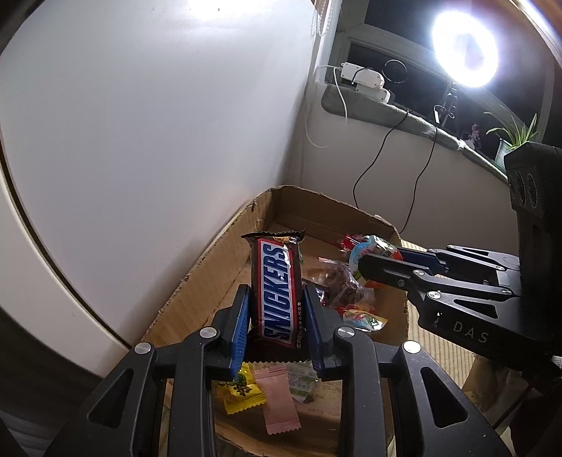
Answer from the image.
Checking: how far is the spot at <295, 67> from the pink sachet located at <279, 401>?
50.8 cm
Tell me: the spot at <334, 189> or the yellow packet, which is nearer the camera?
the yellow packet
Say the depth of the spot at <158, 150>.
13.9 cm
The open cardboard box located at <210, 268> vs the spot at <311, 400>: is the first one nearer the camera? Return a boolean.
false
